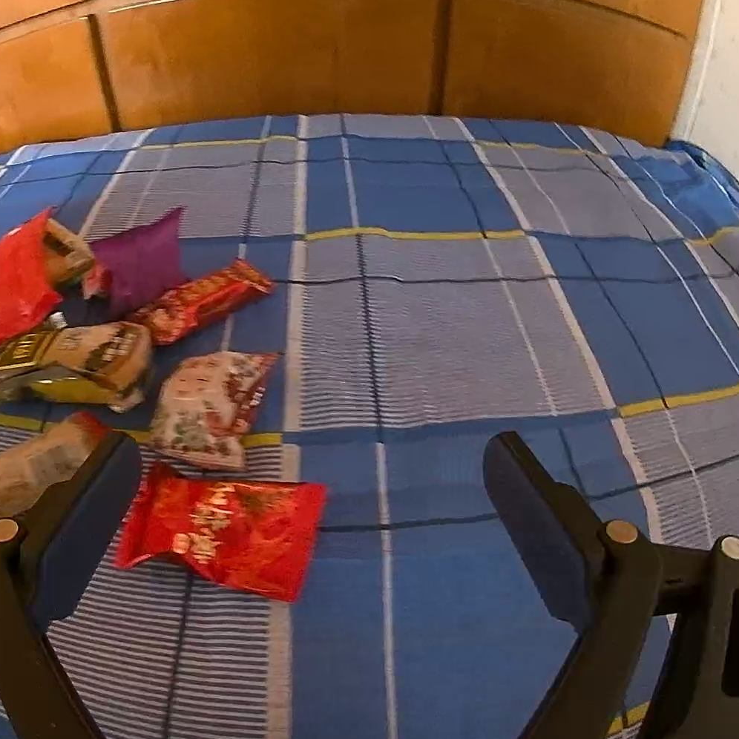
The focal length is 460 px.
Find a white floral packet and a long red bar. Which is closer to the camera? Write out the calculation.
White floral packet: at (211, 406), depth ≈ 18.7 cm
Long red bar: at (207, 298), depth ≈ 24.9 cm
Depths: 18.7 < 24.9
Answer: white floral packet
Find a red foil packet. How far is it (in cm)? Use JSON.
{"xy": [233, 528], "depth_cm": 15.9}
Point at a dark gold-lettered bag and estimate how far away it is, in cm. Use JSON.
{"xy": [70, 361], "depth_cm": 19.3}
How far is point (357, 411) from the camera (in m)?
0.21
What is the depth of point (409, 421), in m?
0.21
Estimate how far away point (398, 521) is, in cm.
17.0
